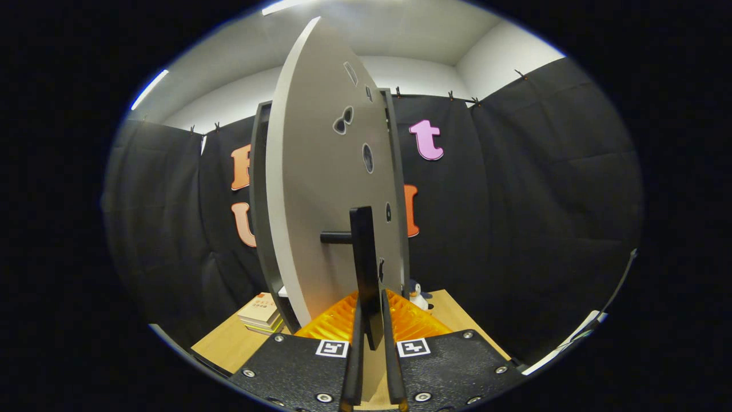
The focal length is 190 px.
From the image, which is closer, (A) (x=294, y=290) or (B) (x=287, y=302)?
(A) (x=294, y=290)

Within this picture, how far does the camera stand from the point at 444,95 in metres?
0.938

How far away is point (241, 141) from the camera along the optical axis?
845 mm

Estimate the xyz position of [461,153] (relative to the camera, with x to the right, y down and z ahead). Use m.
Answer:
(0.492, -0.378, 0.890)

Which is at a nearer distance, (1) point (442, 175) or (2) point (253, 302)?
(2) point (253, 302)

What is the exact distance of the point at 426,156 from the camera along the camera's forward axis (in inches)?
34.95

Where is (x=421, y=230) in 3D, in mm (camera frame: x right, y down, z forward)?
(243, 94, 891)

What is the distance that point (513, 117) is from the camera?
66.5 cm

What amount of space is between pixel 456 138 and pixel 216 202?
1.470m

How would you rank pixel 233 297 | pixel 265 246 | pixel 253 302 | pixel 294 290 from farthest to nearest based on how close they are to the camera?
pixel 233 297, pixel 253 302, pixel 265 246, pixel 294 290

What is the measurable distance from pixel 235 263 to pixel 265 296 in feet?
1.190

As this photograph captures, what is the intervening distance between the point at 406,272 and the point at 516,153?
91.5cm

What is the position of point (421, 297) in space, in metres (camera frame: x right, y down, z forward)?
(0.197, 0.381, 0.658)

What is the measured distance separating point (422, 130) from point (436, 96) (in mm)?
336

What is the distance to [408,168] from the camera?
0.885 metres

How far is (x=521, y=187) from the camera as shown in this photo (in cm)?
73.3

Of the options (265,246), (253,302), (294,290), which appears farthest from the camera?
(253,302)

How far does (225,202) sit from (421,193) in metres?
1.097

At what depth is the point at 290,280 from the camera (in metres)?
0.107

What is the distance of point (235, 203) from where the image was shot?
85.3 centimetres

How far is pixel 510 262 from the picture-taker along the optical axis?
80.0cm

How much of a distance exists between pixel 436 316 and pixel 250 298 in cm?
103.5

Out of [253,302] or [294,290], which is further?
[253,302]
